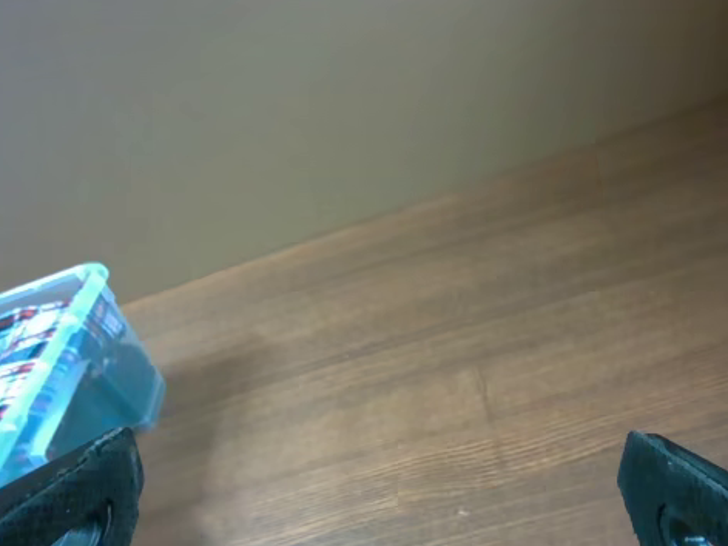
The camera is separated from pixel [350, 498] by 34 cm.
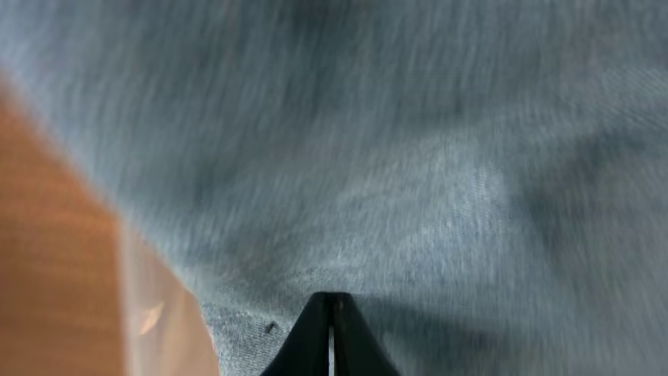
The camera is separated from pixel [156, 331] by 27 cm.
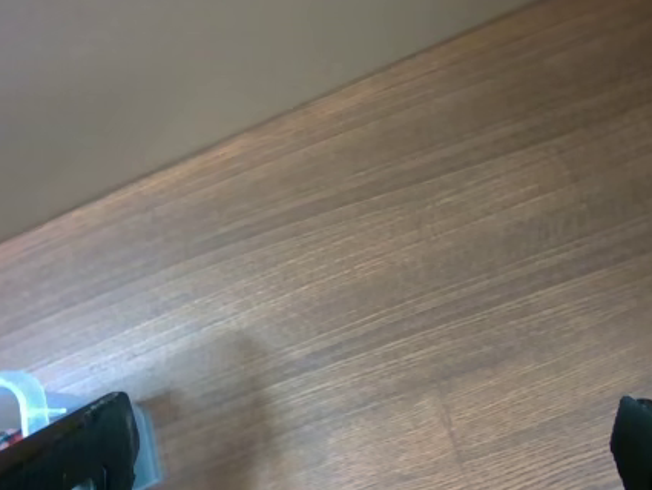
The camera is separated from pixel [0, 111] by 39 cm.
